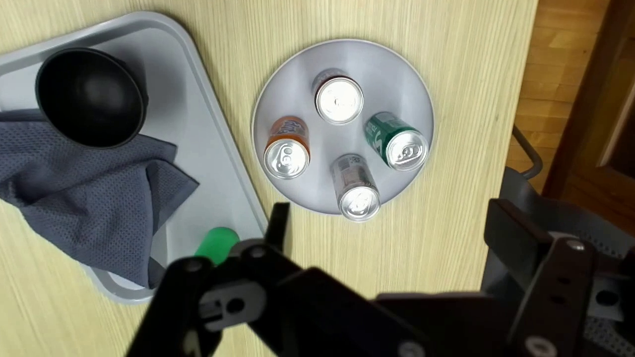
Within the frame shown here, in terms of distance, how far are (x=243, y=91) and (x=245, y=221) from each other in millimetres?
207

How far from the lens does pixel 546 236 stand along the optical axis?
0.121 metres

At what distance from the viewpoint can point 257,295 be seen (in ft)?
0.344

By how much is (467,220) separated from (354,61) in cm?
33.1

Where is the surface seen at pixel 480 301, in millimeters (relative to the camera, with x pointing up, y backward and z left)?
(-32, -91, -40)

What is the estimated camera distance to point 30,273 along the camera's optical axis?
596mm

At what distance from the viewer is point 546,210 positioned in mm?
867

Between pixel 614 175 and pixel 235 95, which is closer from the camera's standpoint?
pixel 235 95

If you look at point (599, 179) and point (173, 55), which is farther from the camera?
point (599, 179)

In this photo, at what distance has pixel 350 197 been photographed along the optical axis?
0.461 metres

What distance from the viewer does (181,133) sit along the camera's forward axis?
0.518 meters

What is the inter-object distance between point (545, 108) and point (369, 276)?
105.1cm

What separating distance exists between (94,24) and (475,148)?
55.6cm

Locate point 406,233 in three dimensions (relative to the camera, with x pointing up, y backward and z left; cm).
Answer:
(-10.0, -61.7, -14.6)

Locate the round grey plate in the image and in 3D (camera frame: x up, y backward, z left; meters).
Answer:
(397, 84), at (0.127, -0.511, -0.108)

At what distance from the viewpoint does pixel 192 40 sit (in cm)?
47.4

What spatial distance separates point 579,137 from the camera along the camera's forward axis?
1.267 m

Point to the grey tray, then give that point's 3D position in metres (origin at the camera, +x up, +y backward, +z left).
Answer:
[193, 123], at (0.072, -0.514, 0.180)

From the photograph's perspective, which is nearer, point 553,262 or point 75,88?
point 553,262
